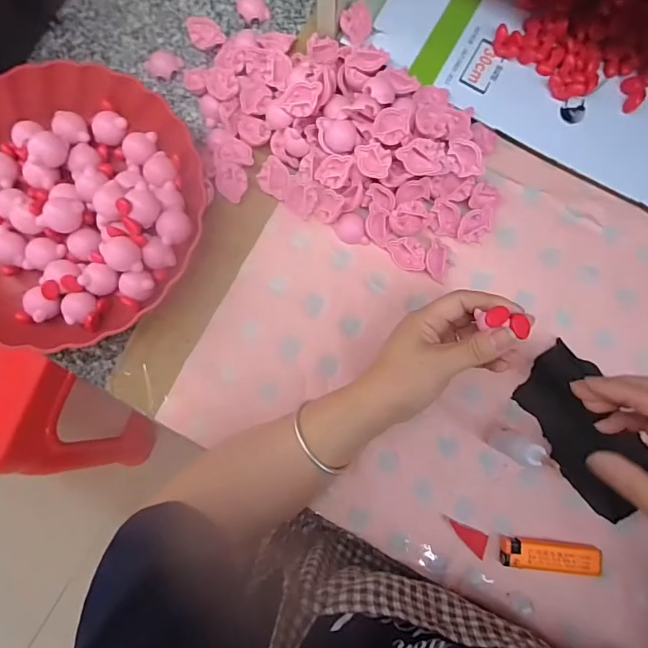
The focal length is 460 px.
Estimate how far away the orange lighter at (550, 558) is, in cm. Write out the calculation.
Edges: (499, 549), (602, 560)
Actual span: about 8.6 cm
Span in pixels = sqrt((602 - 499)^2 + (560 - 549)^2) = 104 px
Distance = focal length * actual span / span in pixels = 460 * 8.6 / 104 = 38.0 cm
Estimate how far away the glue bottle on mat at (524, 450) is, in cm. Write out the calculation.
Edges: (493, 433), (553, 467)
Actual span: about 5.3 cm
Span in pixels = sqrt((553 - 493)^2 + (467 - 433)^2) = 69 px
Distance = focal length * actual span / span in pixels = 460 * 5.3 / 69 = 35.3 cm
